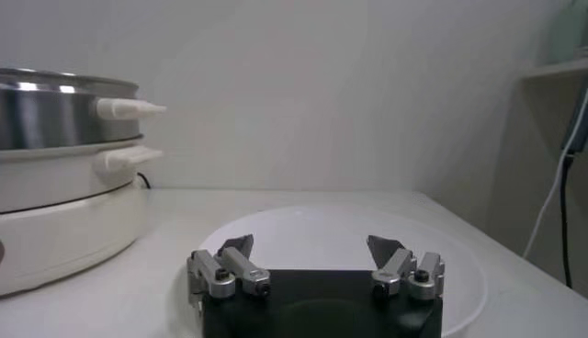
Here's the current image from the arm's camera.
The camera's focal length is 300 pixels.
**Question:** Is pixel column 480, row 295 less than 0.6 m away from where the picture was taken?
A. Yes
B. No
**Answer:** A

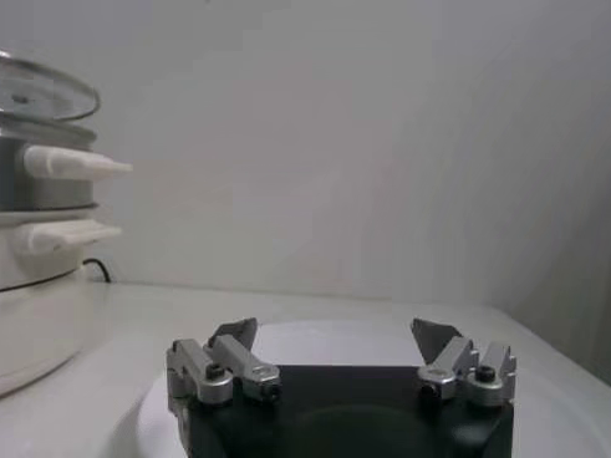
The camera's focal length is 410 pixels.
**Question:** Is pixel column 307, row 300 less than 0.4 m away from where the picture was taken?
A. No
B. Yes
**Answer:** A

